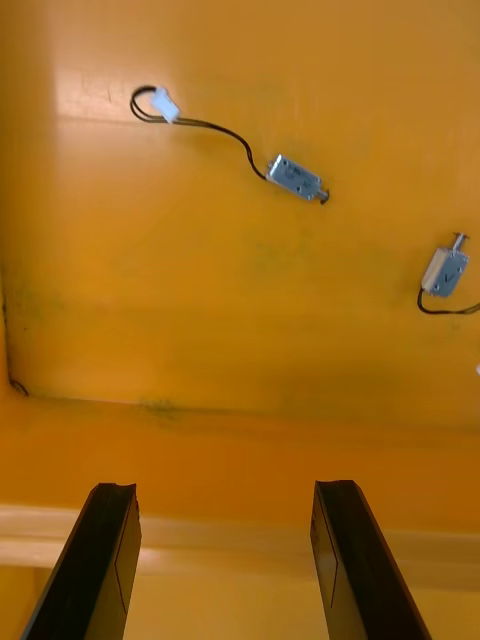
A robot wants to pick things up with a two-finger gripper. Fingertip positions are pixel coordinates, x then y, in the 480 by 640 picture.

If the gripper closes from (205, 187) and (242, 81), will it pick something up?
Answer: No

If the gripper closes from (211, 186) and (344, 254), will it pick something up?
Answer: No

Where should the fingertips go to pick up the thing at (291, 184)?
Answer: [[280, 217], [318, 145]]

